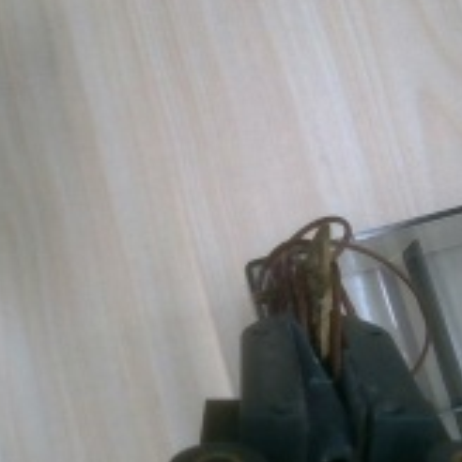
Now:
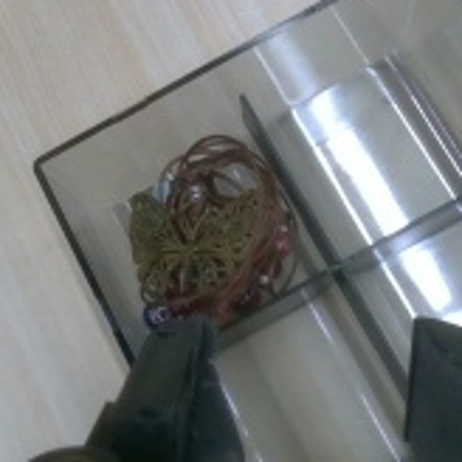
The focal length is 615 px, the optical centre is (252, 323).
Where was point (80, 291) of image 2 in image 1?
[220, 360]
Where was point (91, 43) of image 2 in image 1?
[274, 142]
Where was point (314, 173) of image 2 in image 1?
[445, 309]
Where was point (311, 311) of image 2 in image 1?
hidden
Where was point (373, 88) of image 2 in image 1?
out of view
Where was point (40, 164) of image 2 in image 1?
[248, 267]
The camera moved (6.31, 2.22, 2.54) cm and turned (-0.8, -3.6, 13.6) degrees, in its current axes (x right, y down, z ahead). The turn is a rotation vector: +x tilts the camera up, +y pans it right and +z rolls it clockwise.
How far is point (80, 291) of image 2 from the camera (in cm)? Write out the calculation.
Same point in image 1: (220, 360)
Lens distortion: small
Without the rotation = (220, 360) rotated by (0.8, 3.6, -13.6) degrees = (267, 353)
Parallax in x = 267 − 80 = 187 px
Pixels from centre = 267 − 252 = 15 px
Depth = (focal length × move right − pixels from centre × move ahead) ÷ parallax = (615 × 6.31 − 15 × 2.54) ÷ 187 = (3880.65 − 38.1) ÷ 187 = 3842.55 ÷ 187 = 20.5 cm
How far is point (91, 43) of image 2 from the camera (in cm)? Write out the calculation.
Same point in image 1: (274, 142)
Lens distortion: small
Without the rotation = (274, 142) rotated by (0.8, 3.6, -13.6) degrees = (268, 128)
Parallax in x = 268 − 91 = 177 px
Pixels from centre = 268 − 252 = 16 px
Depth = (focal length × move right − pixels from centre × move ahead) ÷ parallax = (615 × 6.31 − 16 × 2.54) ÷ 177 = (3880.65 − 40.64) ÷ 177 = 3840.01 ÷ 177 = 21.7 cm
